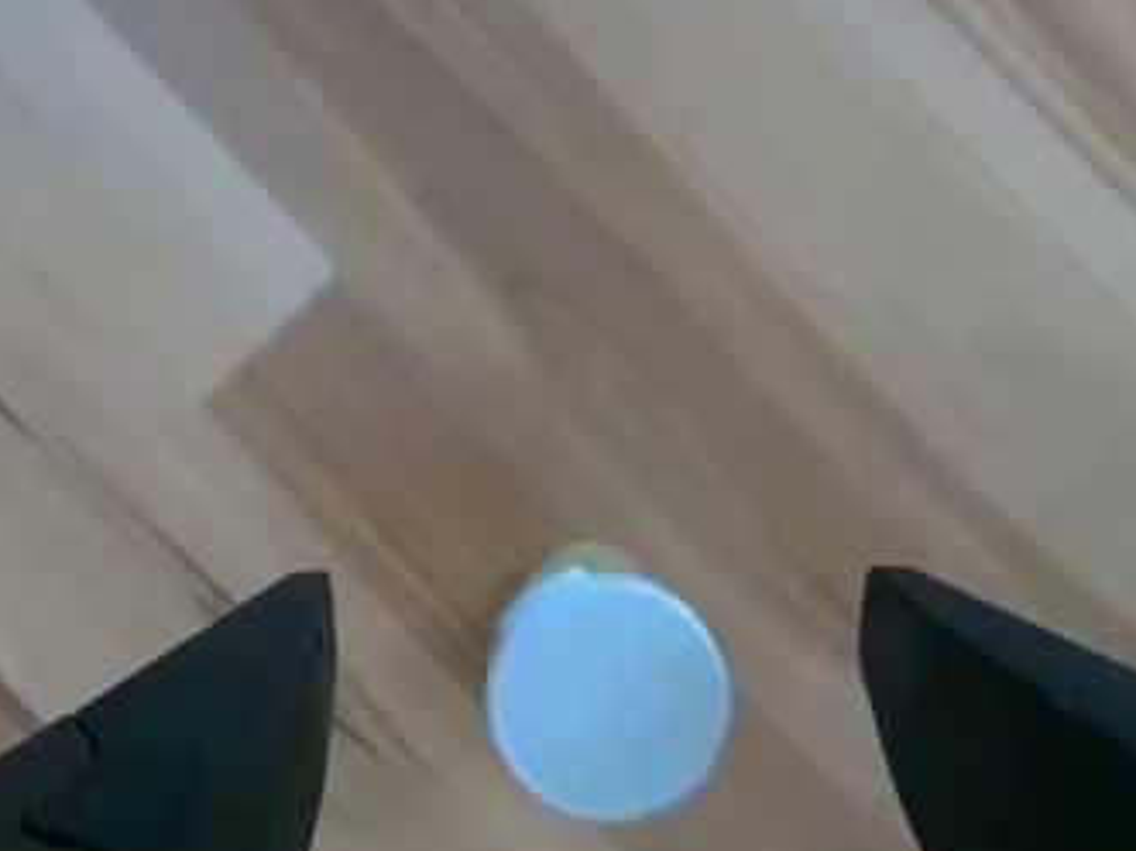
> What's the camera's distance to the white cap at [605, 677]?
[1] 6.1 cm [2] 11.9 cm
2
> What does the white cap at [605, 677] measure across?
2.6 cm
